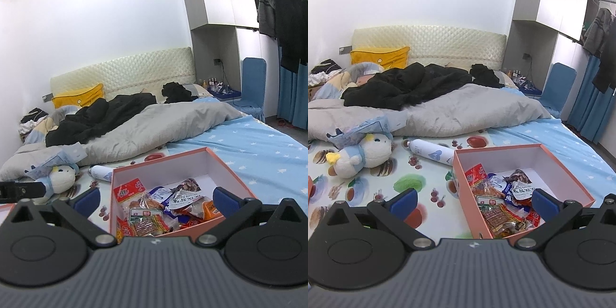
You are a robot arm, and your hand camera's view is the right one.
**Range to the plush toy @ (364, 155), in centimeters?**
52.2 cm

**How far away does the white bottle @ (431, 152) sit from the point where this was shot, in centimeters?**
62.8 cm

**how far is the yellow pillow @ (381, 56) from the white bottle @ (431, 152) in real life
(in centimeters)**
149.3 cm

**Point (427, 169) from the plush toy @ (364, 155), distance, in centimeters?**
22.5 cm

**Estimate how far from the lens the yellow pillow @ (381, 56) is. (in centimeters)**
147.4 cm

**What depth would a depth sensor at the camera report for point (533, 8), in centimeters?**
127.4 cm

